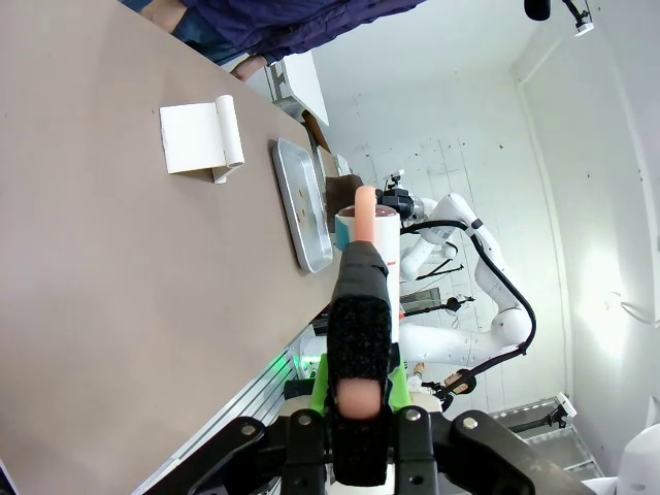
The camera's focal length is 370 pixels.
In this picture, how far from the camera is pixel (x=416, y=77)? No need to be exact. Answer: approximately 354 cm
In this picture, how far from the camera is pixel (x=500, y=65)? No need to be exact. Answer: approximately 321 cm
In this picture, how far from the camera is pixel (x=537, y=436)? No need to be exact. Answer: approximately 313 cm
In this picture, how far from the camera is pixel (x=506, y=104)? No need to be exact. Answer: approximately 340 cm
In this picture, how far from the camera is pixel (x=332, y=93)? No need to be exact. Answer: approximately 383 cm
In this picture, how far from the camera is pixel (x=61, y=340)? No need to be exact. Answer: approximately 27 cm
